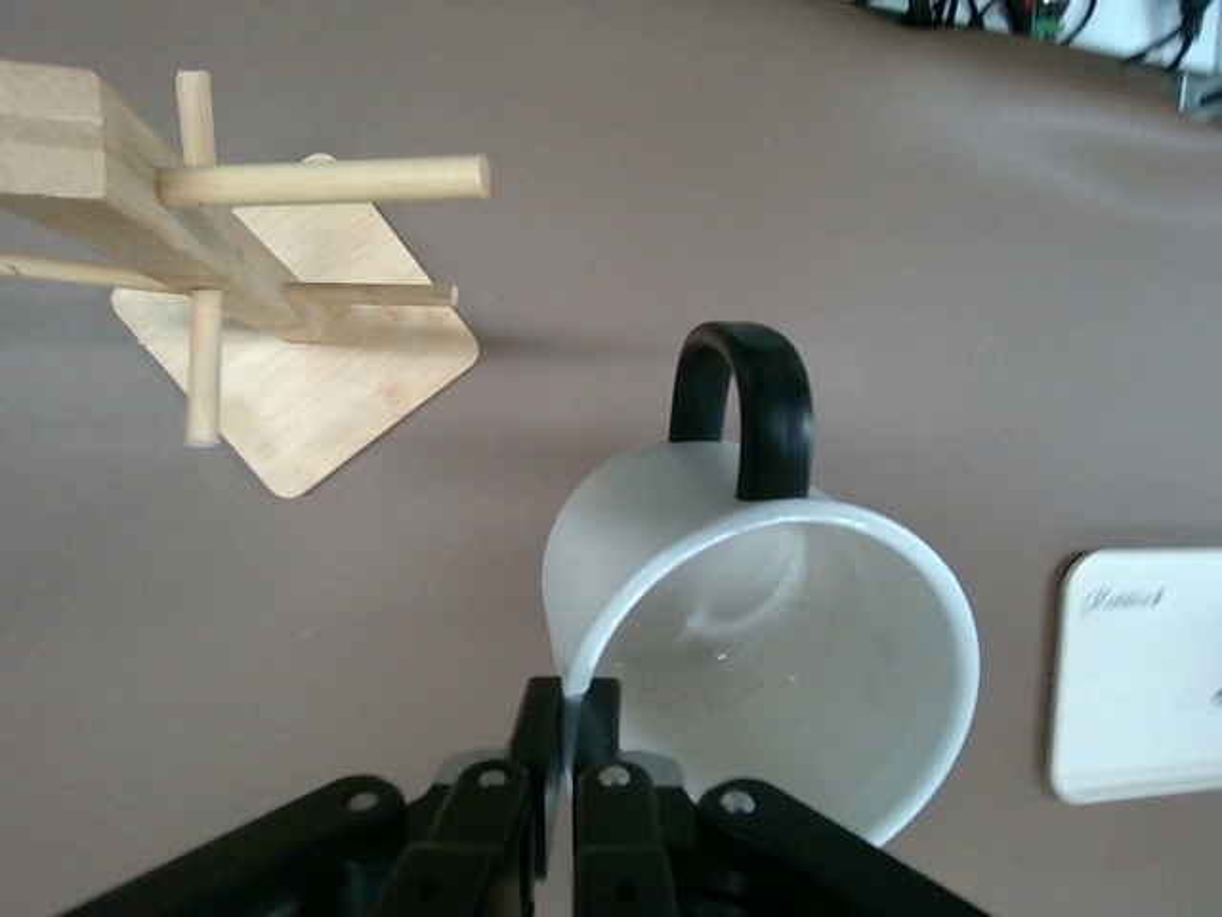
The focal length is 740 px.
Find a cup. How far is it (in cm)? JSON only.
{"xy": [787, 639], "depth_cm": 21.0}
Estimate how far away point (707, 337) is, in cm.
16.1
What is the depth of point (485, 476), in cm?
50.4
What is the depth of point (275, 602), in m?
0.48
